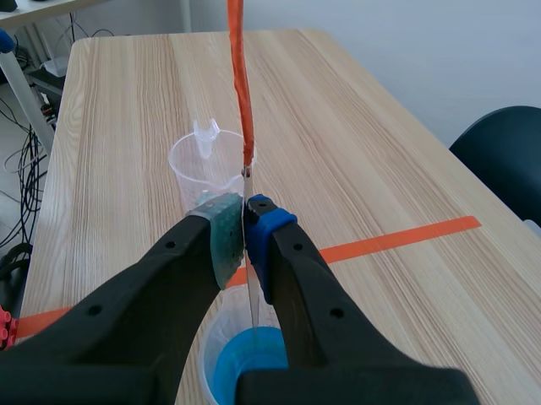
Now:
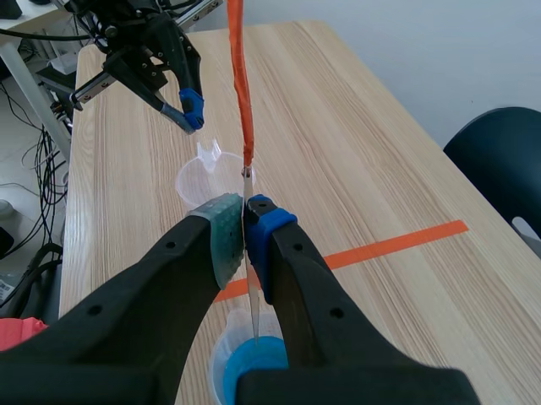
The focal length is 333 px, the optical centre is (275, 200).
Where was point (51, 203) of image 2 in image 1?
[32, 210]
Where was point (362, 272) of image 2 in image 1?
[370, 264]
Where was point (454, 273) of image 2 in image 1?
[470, 269]
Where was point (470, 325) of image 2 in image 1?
[492, 324]
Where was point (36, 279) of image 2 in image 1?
[5, 278]
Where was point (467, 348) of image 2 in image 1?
[492, 349]
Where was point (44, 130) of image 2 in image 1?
[31, 131]
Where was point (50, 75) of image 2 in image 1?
[42, 77]
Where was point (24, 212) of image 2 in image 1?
[3, 220]
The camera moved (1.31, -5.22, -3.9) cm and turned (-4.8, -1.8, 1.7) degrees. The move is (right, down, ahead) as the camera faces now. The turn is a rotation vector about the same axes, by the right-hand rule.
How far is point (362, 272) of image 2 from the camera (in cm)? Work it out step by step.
Match in image 1: (370, 264)
Lens distortion: small
With the camera's turn undone = (370, 264) rotated by (4.8, 1.8, -1.7) degrees = (382, 233)
Shift in y = 233 - 272 = -39 px
Pixels from centre = 233 - 200 = 33 px
Depth = (focal length × move down - pixels from centre × move ahead) / shift = (333 × (-5.22) - 33 × (-3.9)) / (-39) = (-1738.26 - (-128.7)) / (-39) = -1609.56 / (-39) = 41.3 cm
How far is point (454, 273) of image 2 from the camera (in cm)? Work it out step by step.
Match in image 1: (470, 269)
Lens distortion: small
With the camera's turn undone = (470, 269) rotated by (4.8, 1.8, -1.7) degrees = (483, 235)
Shift in y = 235 - 273 = -38 px
Pixels from centre = 235 - 200 = 35 px
Depth = (focal length × move down - pixels from centre × move ahead) / shift = (333 × (-5.22) - 35 × (-3.9)) / (-38) = (-1738.26 - (-136.5)) / (-38) = -1601.76 / (-38) = 42.2 cm
